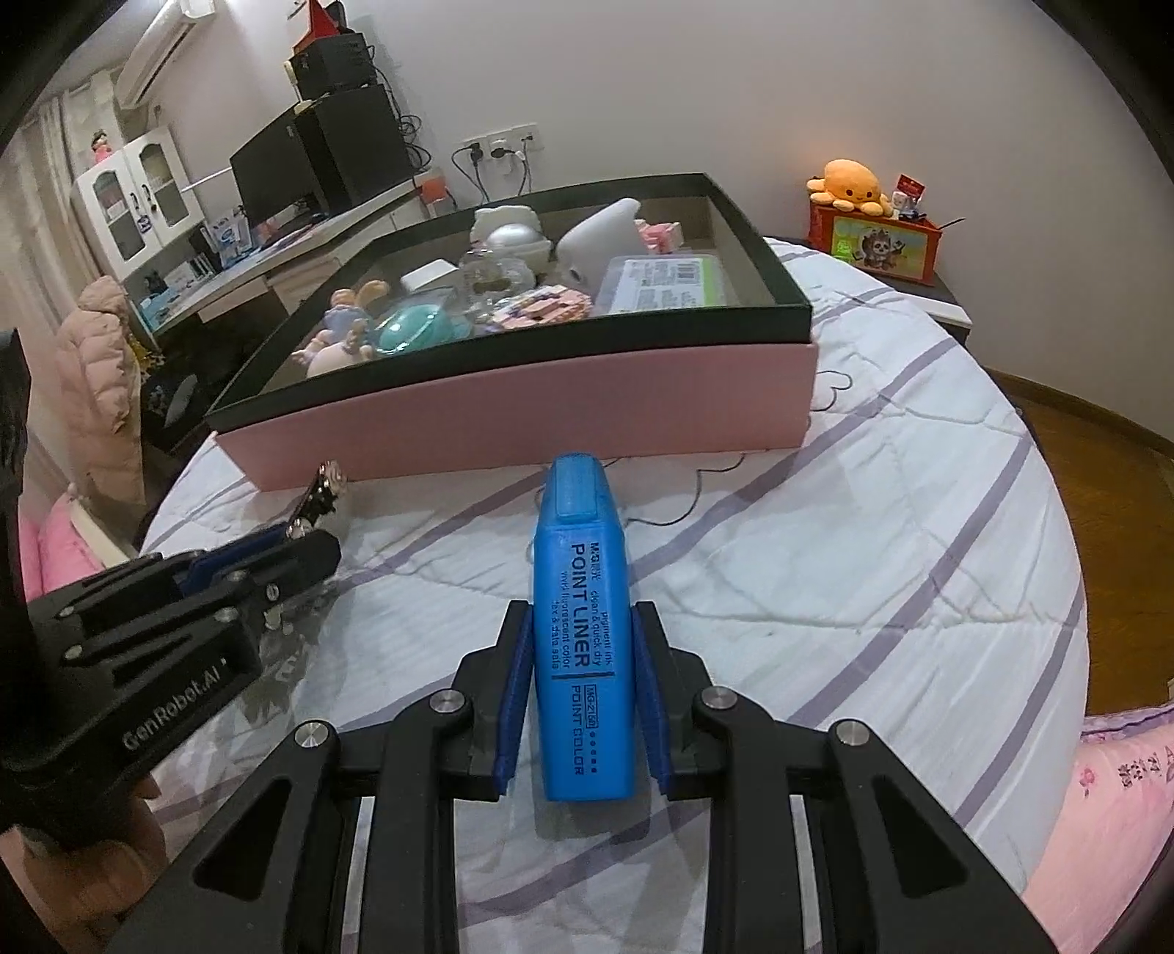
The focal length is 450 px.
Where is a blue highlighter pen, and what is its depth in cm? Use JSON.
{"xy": [580, 564], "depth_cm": 11.6}
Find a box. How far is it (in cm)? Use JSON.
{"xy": [882, 246], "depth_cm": 75.2}
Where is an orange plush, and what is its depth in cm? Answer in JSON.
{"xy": [850, 187], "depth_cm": 68.6}
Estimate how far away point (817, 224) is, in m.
0.83
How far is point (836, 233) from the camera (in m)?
0.78
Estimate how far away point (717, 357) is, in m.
0.13
